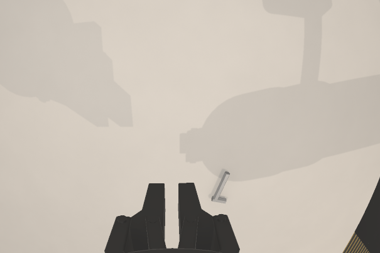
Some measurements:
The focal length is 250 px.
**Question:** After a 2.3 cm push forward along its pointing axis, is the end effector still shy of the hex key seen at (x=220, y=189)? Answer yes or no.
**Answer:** yes

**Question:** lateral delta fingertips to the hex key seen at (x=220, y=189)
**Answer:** right 4.4 cm

